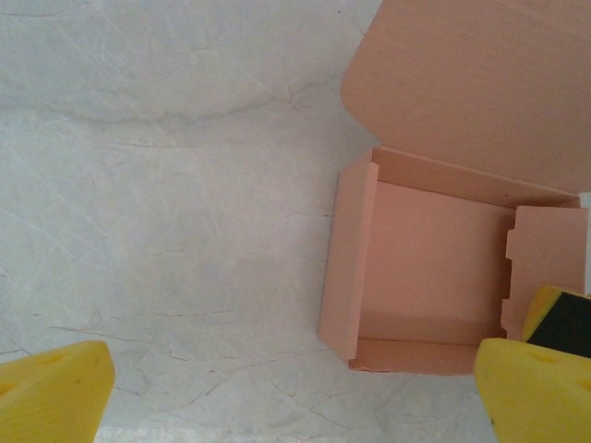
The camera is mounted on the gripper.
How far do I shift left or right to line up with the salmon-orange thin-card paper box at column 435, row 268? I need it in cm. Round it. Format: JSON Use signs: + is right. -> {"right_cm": 10}
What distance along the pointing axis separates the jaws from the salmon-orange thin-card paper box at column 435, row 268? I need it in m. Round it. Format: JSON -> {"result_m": 0.13}
